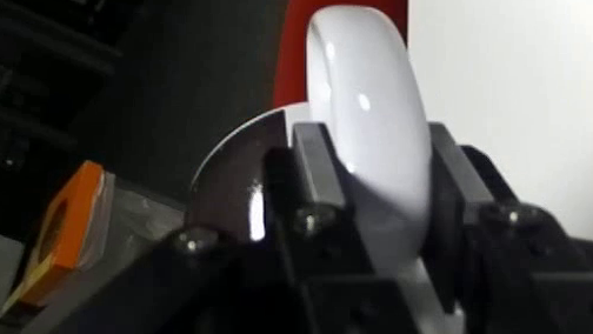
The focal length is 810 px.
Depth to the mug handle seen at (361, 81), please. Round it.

0.16 m

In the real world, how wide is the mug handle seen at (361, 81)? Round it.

0.02 m

